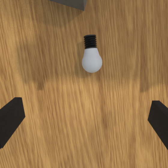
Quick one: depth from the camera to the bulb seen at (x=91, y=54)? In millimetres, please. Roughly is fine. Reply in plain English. The camera sees the bulb seen at (x=91, y=54) at a depth of 117 millimetres.
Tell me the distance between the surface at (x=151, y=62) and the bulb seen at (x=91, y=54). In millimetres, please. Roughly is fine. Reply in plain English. Measured point to point, the surface at (x=151, y=62) and the bulb seen at (x=91, y=54) are 65 millimetres apart.
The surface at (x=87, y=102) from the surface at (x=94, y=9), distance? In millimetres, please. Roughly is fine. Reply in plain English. The direct distance between the surface at (x=87, y=102) and the surface at (x=94, y=9) works out to 94 millimetres.
